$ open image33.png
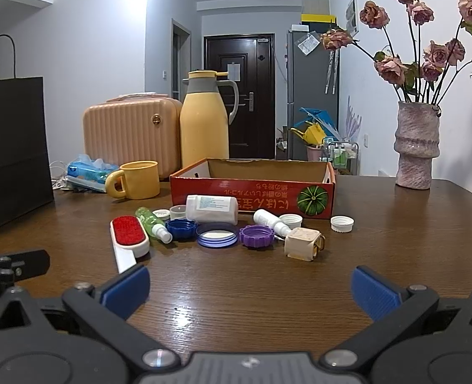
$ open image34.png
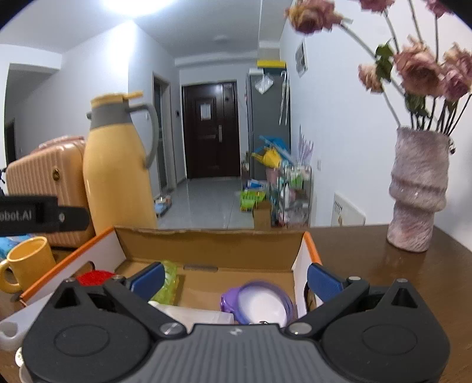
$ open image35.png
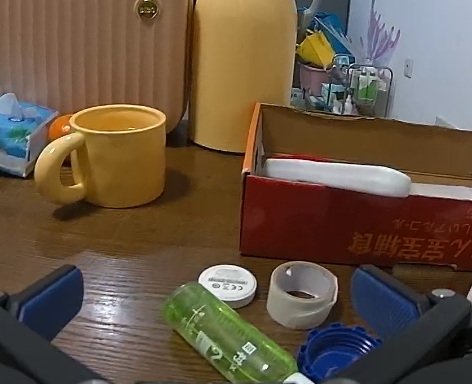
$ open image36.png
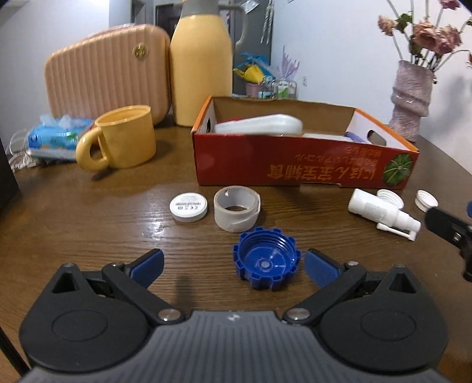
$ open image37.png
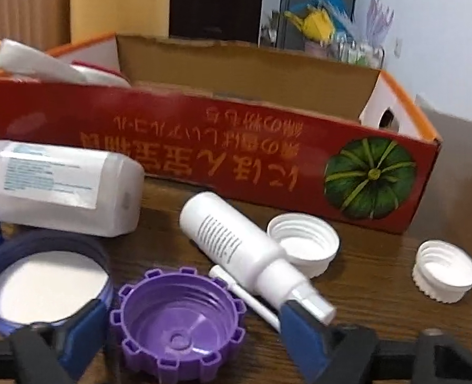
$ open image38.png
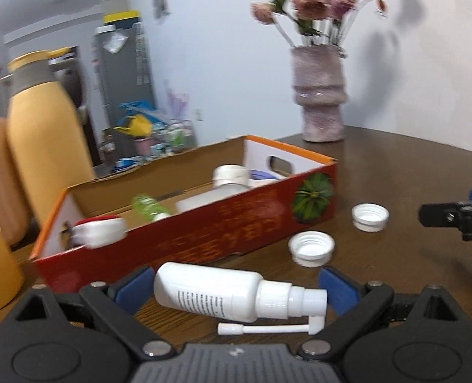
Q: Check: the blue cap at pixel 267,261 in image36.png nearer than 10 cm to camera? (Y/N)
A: N.
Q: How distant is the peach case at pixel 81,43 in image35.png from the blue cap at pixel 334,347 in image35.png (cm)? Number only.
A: 44.2
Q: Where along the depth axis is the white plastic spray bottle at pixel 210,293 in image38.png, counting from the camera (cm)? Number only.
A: 13.0
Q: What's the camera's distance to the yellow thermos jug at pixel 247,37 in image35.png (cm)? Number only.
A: 48.5
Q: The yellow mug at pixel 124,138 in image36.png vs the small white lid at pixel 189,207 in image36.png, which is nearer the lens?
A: small white lid
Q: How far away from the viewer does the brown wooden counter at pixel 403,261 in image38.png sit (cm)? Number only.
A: 21.9
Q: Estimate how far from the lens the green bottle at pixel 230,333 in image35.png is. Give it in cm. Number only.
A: 21.8
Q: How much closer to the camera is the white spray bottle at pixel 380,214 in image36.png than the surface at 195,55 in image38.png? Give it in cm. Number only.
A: 144.1
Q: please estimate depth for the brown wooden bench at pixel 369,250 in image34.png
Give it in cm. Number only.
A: 36.4
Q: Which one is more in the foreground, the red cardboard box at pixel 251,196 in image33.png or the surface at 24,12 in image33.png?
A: red cardboard box at pixel 251,196 in image33.png
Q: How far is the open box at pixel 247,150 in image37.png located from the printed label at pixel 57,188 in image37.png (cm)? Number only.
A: 11.8
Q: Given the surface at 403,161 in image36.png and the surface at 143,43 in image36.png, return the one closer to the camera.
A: surface at 403,161 in image36.png
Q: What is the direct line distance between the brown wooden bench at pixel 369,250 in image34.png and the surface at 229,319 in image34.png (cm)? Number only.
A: 31.8
